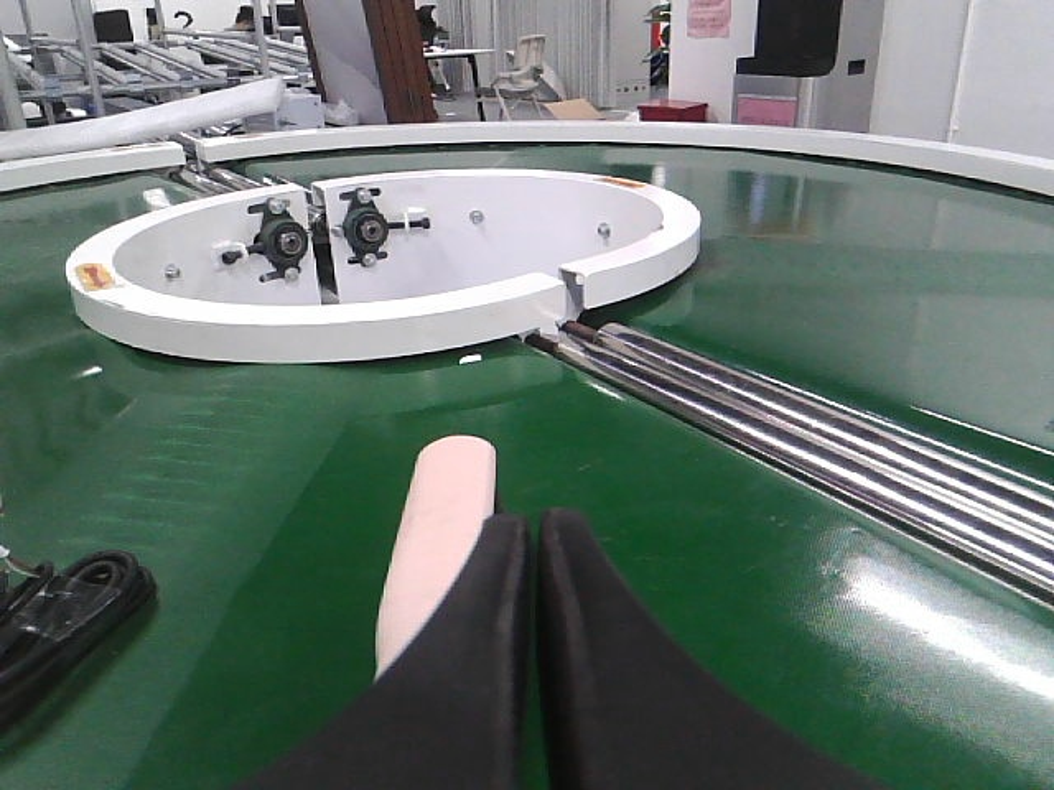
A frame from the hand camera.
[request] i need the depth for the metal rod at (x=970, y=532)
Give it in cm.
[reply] Roughly 41.0 cm.
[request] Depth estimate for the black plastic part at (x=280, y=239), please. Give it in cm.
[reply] The depth is 103.8 cm.
